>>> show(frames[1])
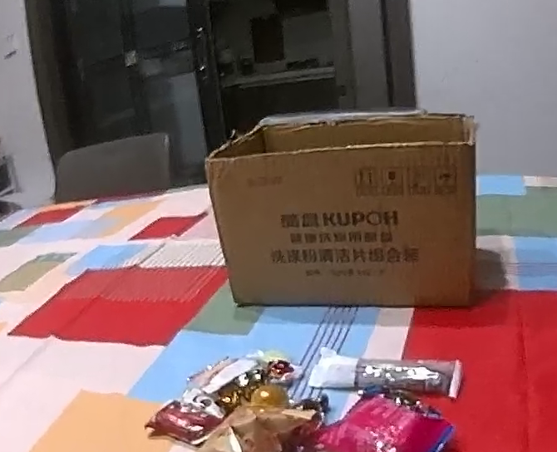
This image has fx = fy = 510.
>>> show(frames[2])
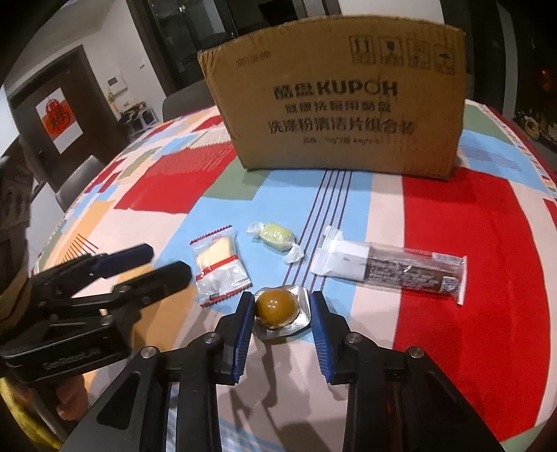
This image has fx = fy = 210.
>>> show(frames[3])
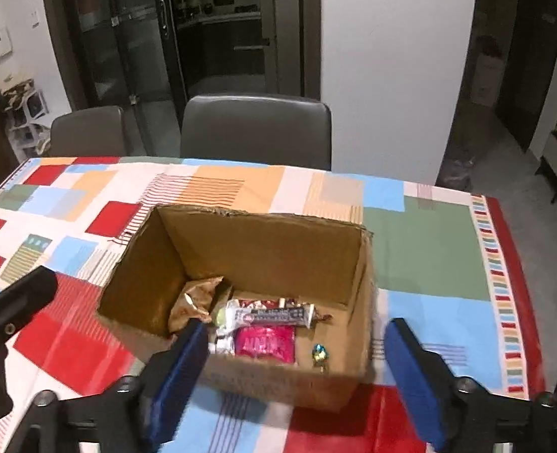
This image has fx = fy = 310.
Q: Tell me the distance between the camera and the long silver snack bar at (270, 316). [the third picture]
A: ~0.352 m
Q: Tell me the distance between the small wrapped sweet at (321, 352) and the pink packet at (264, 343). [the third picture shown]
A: ~0.065 m
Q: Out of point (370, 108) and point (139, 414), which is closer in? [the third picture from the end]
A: point (139, 414)
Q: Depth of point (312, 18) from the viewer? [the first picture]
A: ~3.853 m
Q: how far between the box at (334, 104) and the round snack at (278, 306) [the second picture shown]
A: ~0.159 m
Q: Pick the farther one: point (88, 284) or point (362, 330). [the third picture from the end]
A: point (88, 284)
